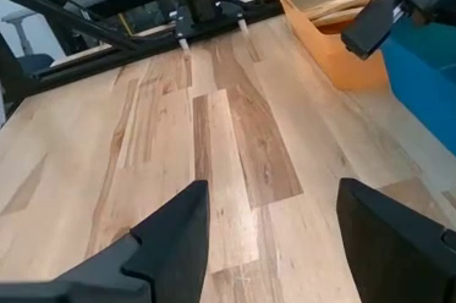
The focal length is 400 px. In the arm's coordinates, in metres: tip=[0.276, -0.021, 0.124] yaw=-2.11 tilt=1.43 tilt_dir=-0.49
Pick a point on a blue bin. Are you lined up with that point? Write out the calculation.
Blue bin: at (448, 87)
Spot straight below the gripper: below the picture
Gap right in the picture: about 0.108 m
Gap up in the picture: about 0.155 m
Picture right, in the arm's axes = (cos(yaw), sin(yaw)) = (cos(-2.11), sin(-2.11)) = (-0.513, -0.858)
Picture up, in the arm's axes = (-sin(yaw), cos(yaw)) = (0.858, -0.513)
Move = gap right * picture right + gap up * picture up = 0.108 * (-0.513, -0.858) + 0.155 * (0.858, -0.513) = (0.078, -0.172) m
Goal = tip + move = (0.276, -0.021) + (0.078, -0.172) = (0.354, -0.193) m
Distance to move = sqrt(0.078^2 + (-0.172)^2) = 0.189 m
Lined up (within 0.02 m)? 0.189 >= 0.02, so no
